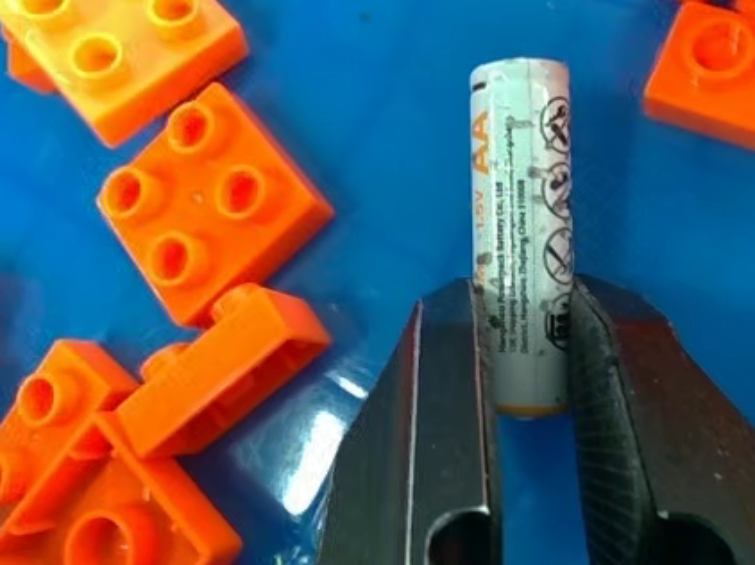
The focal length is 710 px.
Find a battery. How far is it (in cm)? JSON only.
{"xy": [519, 95], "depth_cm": 9.7}
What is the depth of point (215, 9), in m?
0.133
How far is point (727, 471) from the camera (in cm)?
6.2
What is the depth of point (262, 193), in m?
0.116
